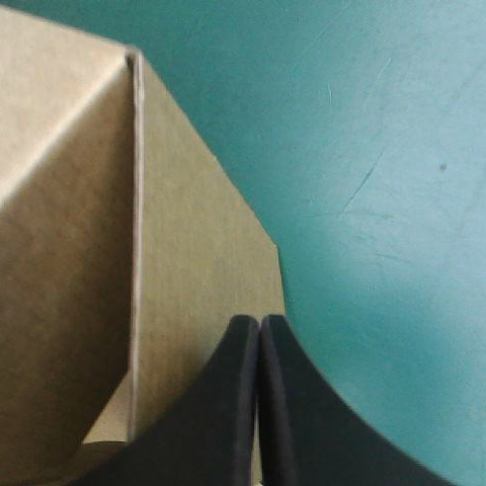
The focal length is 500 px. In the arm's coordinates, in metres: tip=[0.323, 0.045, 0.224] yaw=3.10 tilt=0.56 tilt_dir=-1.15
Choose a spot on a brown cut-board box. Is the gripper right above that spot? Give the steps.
Brown cut-board box: pixel (99, 250)
Going straight down, the gripper lands at: (330, 318)
Error right in the picture: about -0.036 m
Error up in the picture: about 0.023 m
Picture right, in the arm's axes = (cos(yaw), sin(yaw)) = (cos(3.10), sin(3.10)) = (-0.999, 0.042)
Picture up, in the arm's axes = (-sin(yaw), cos(yaw)) = (-0.042, -0.999)
Move = error right * picture right + error up * picture up = -0.036 * (-0.999, 0.042) + 0.023 * (-0.042, -0.999) = (0.035, -0.024) m
Goal = tip + move = (0.323, 0.045) + (0.035, -0.024) = (0.358, 0.021) m
Distance to move = sqrt(0.035^2 + (-0.024)^2) = 0.042 m
Lined up (within 0.02 m)? 0.042 >= 0.02, so no
